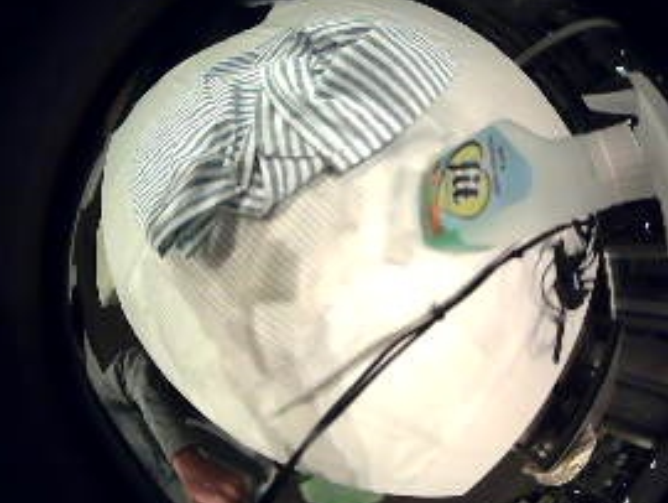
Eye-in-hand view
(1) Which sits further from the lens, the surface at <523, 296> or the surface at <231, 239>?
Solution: the surface at <523, 296>
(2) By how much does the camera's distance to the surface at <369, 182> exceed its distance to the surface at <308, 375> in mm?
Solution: 28 millimeters
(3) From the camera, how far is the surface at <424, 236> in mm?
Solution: 154 millimeters
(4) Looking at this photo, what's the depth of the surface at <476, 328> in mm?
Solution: 148 millimeters
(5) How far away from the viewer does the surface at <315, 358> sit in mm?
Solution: 134 millimeters
